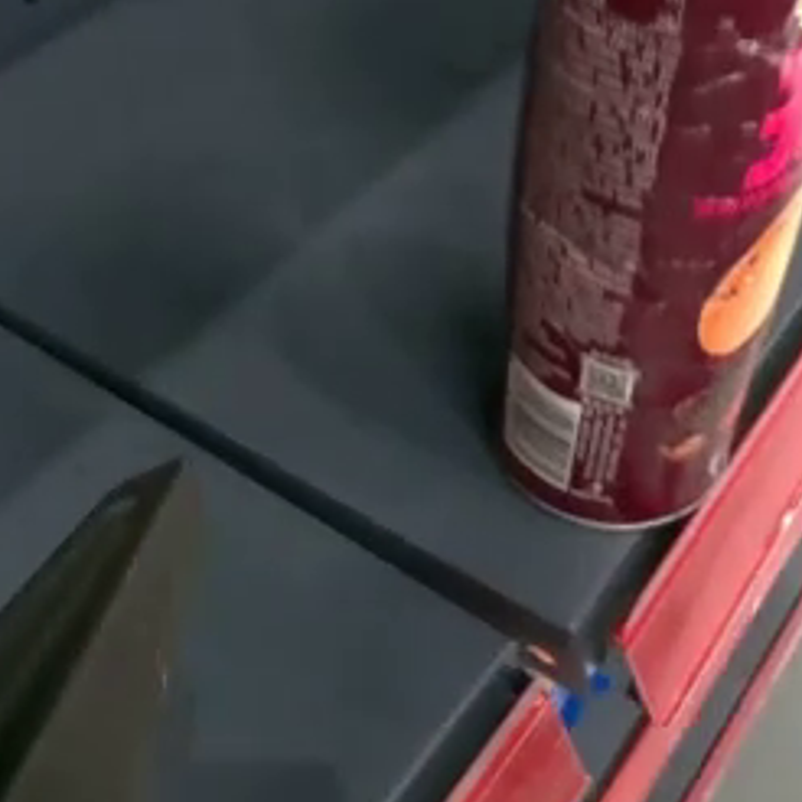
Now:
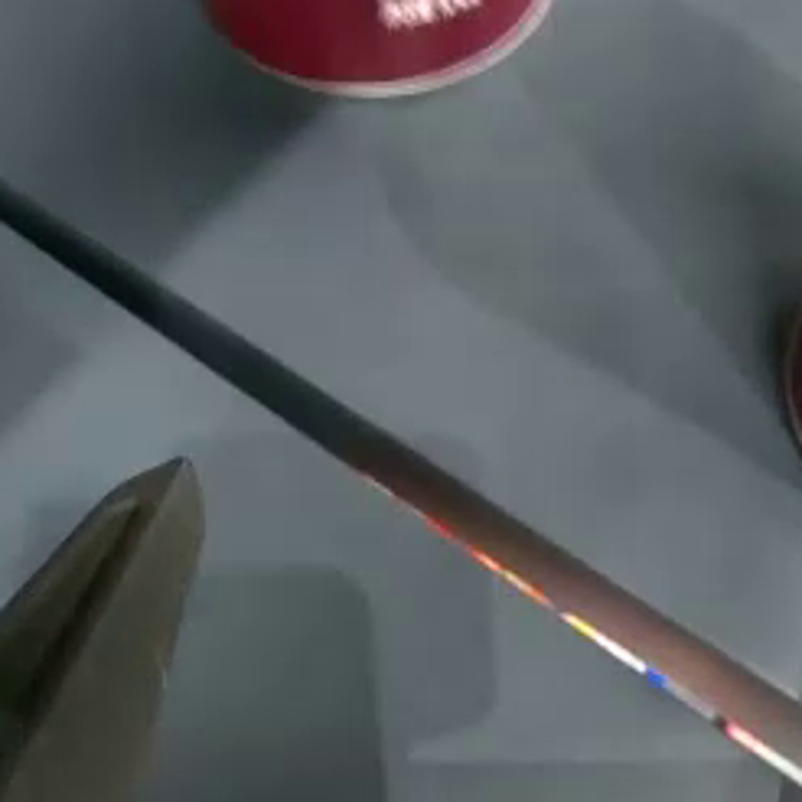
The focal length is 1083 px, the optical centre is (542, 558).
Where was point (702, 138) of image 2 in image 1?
[454, 309]
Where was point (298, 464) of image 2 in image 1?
[216, 474]
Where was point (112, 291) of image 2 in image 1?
[113, 393]
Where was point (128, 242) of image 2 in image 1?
[123, 367]
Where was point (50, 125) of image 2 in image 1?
[80, 308]
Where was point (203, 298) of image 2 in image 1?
[165, 394]
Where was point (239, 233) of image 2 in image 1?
[187, 361]
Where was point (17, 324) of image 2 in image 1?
[59, 408]
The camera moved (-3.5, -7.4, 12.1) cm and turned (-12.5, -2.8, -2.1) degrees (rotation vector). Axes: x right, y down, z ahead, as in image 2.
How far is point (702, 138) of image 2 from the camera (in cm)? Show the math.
Same point in image 1: (454, 309)
Lens distortion: small
With the camera's turn undone = (454, 309) rotated by (12.5, 2.8, 2.1) degrees = (517, 41)
Shift in x = 517 - 702 = -185 px
Pixels from centre = 517 - 542 = -25 px
Depth = (focal length * move right - pixels from centre * move ahead) / shift = (1083 * (-3.5) - (-25) * 12.1) / (-185) = (-3790.5 - (-302.5)) / (-185) = -3488 / (-185) = 18.9 cm
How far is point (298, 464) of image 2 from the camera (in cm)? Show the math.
Same point in image 1: (216, 474)
Lens distortion: small
With the camera's turn undone = (216, 474) rotated by (12.5, 2.8, 2.1) degrees = (268, 220)
Shift in y = 220 - 464 = -244 px
Pixels from centre = 220 - 558 = -338 px
Depth = (focal length * move down - pixels from centre * move ahead) / shift = (1083 * (-7.4) - (-338) * 12.1) / (-244) = (-8014.2 - (-4089.8)) / (-244) = -3924.4 / (-244) = 16.1 cm
